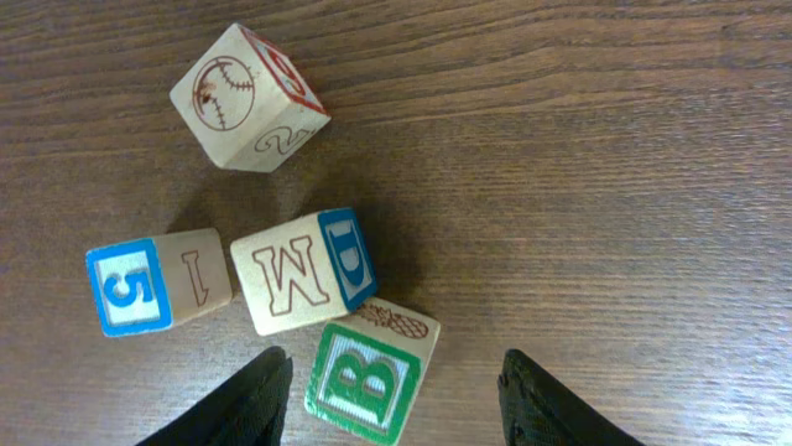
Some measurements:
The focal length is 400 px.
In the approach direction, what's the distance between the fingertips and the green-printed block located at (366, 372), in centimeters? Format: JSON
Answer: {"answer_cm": 1.3}
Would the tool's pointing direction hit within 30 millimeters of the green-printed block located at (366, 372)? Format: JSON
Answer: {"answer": true}
